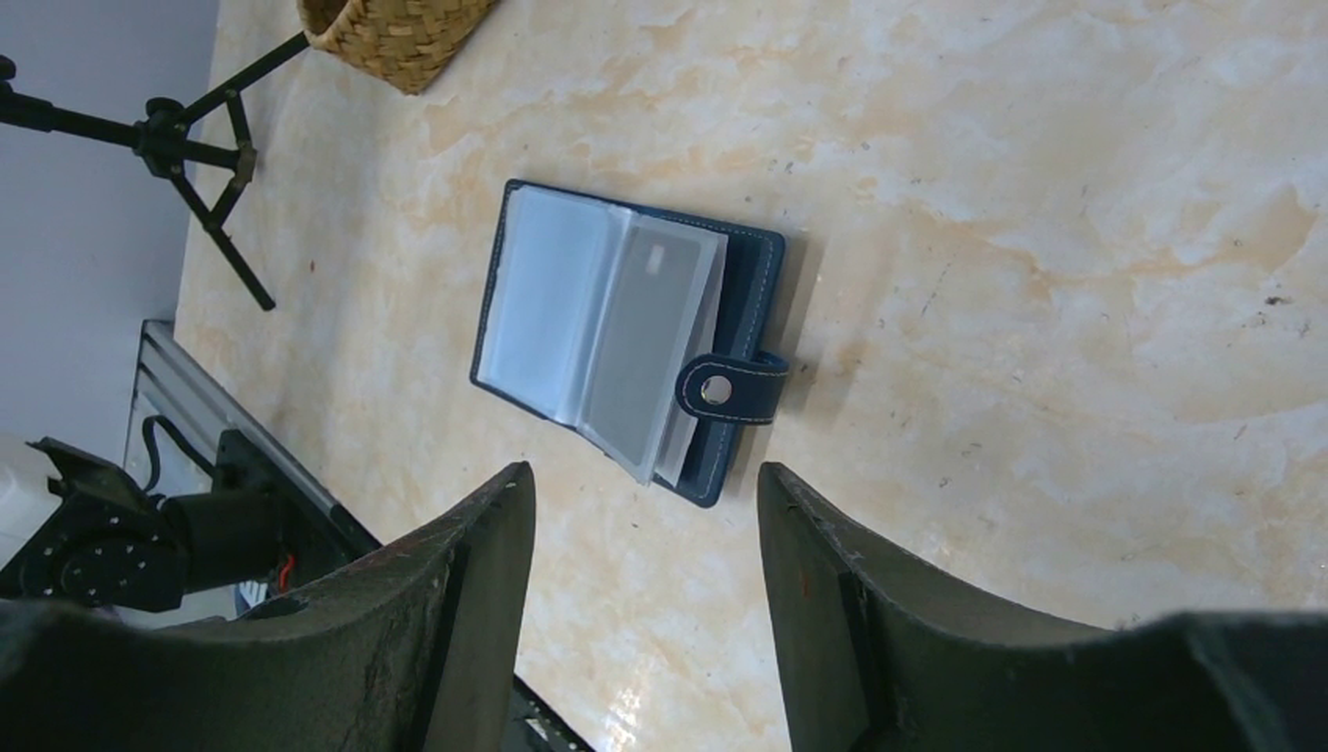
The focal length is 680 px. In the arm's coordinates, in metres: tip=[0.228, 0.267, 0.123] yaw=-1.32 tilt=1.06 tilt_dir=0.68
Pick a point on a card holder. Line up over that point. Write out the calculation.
Card holder: pixel (730, 379)
Spot straight below the gripper: (838, 453)
Error right in the picture ~ -0.025 m
Error up in the picture ~ 0.025 m
Picture right, in the arm's axes = (cos(yaw), sin(yaw)) = (cos(-1.32), sin(-1.32)) = (0.248, -0.969)
Picture up, in the arm's axes = (-sin(yaw), cos(yaw)) = (0.969, 0.248)
Move = error right * picture right + error up * picture up = -0.025 * (0.248, -0.969) + 0.025 * (0.969, 0.248) = (0.018, 0.030) m
Target = tip + move = (0.228, 0.267) + (0.018, 0.030) = (0.246, 0.297) m
Distance to move = sqrt(0.018**2 + 0.030**2) = 0.035 m
Already lined up (within 0.02 m)? 0.035 >= 0.02, so no
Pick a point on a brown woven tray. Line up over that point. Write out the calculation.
Brown woven tray: pixel (398, 38)
Spot straight below the gripper: (838, 453)
Error right in the picture ~ -0.211 m
Error up in the picture ~ 0.202 m
Picture right, in the arm's axes = (cos(yaw), sin(yaw)) = (cos(-1.32), sin(-1.32)) = (0.248, -0.969)
Picture up, in the arm's axes = (-sin(yaw), cos(yaw)) = (0.969, 0.248)
Move = error right * picture right + error up * picture up = -0.211 * (0.248, -0.969) + 0.202 * (0.969, 0.248) = (0.143, 0.255) m
Target = tip + move = (0.228, 0.267) + (0.143, 0.255) = (0.371, 0.522) m
Distance to move = sqrt(0.143**2 + 0.255**2) = 0.292 m
Already lined up (within 0.02 m)? 0.292 >= 0.02, so no
